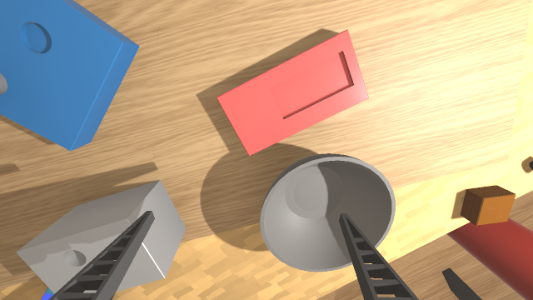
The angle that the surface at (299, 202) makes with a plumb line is 89 deg.
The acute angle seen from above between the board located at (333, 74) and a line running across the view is 26 deg.
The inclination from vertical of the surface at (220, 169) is 90 deg.
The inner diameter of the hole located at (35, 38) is 0.02 meters.
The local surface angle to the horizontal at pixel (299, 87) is 0 deg.
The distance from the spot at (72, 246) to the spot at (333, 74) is 0.22 meters.
